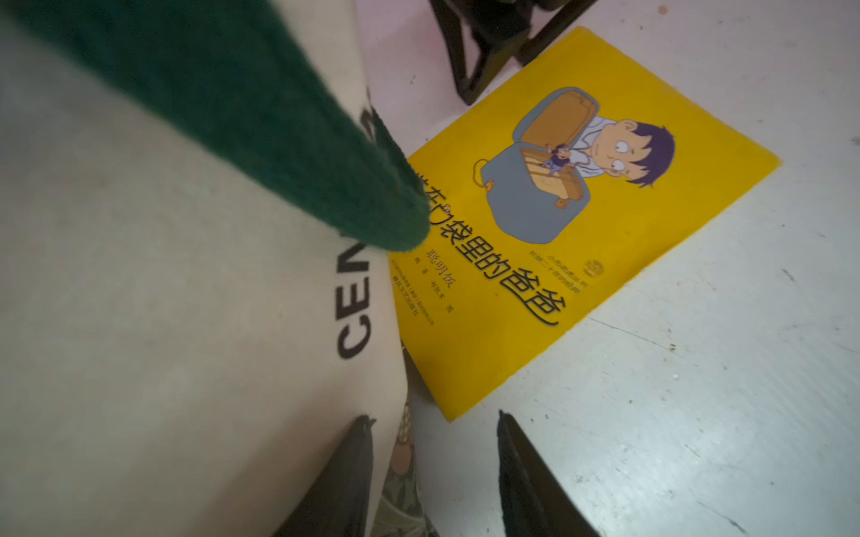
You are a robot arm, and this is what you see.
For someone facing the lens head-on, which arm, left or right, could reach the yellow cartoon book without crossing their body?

left

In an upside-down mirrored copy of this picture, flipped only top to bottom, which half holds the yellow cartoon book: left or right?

right

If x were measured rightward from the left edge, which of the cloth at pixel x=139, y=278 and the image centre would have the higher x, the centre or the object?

the centre

